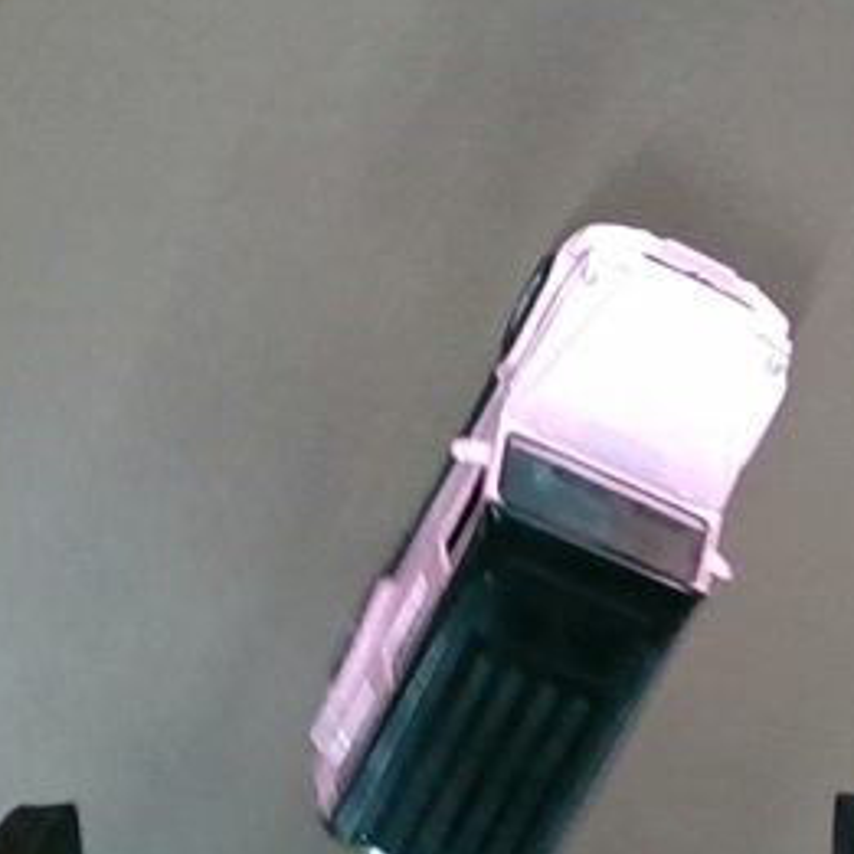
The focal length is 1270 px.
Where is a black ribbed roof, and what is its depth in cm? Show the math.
Pixel: (512, 711)
Endpoints: (416, 661), (606, 762)
Span in pixels = sqrt((606 - 416)^2 + (762 - 661)^2) = 215 px
True span: about 4.0 cm
Depth = focal length * true span / span in pixels = 1270 * 4.0 / 215 = 23.6 cm
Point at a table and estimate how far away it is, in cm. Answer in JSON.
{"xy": [211, 139], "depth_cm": 24.7}
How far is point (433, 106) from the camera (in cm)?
24.9
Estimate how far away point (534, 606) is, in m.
0.225
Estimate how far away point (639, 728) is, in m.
0.282
